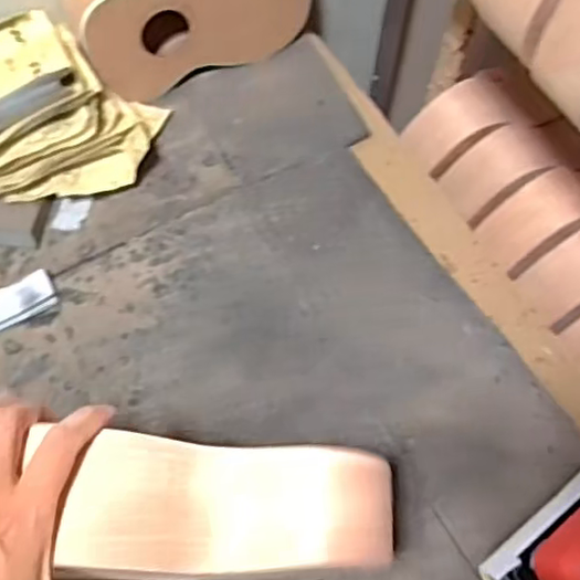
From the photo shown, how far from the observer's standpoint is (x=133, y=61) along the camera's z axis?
783mm

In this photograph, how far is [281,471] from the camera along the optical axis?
0.443 m

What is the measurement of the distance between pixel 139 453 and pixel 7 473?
79 millimetres

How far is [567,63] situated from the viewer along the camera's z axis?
537mm

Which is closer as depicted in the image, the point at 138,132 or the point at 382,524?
the point at 382,524

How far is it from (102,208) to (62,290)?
102mm

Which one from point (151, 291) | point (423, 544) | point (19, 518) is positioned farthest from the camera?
point (151, 291)

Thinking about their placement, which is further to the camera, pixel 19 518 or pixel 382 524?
pixel 382 524

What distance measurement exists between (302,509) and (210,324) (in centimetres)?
29.7

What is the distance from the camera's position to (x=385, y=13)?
1021mm

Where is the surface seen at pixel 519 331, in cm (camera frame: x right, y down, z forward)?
(23.0, 4.2, 70.6)

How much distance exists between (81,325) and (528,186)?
504mm

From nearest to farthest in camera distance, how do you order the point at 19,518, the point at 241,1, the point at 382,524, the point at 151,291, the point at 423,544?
the point at 19,518, the point at 382,524, the point at 423,544, the point at 151,291, the point at 241,1

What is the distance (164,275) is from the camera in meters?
0.723

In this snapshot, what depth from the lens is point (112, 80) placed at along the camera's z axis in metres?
0.781

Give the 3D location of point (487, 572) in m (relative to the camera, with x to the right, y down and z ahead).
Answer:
(0.127, 0.182, 0.454)

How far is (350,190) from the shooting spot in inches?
30.75

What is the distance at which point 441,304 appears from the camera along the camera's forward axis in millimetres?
706

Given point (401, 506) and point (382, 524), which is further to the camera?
point (401, 506)

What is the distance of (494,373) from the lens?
0.680 metres

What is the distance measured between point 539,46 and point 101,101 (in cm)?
43.5

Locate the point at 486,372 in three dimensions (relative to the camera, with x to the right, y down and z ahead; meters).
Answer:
(0.190, 0.080, 0.681)

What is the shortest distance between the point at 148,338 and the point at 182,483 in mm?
272
